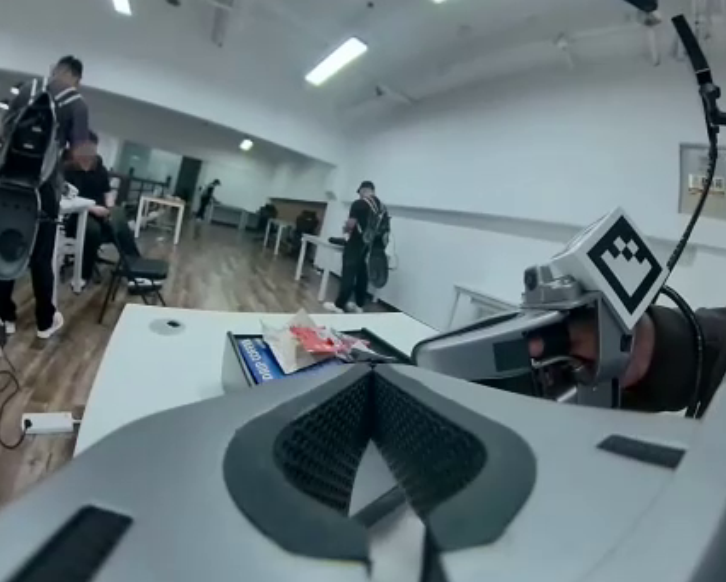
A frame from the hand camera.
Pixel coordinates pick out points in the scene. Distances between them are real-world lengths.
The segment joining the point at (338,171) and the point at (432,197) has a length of 2.4 m.
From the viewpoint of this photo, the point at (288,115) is 3.6 m away.
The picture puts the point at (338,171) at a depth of 4.6 m.
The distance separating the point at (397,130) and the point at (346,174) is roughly 1.4 m.
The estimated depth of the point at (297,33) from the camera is 2.2 m.
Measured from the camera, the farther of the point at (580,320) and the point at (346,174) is the point at (346,174).
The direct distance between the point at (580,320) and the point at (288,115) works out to 4.7 m.
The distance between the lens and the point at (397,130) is 3.3 m.
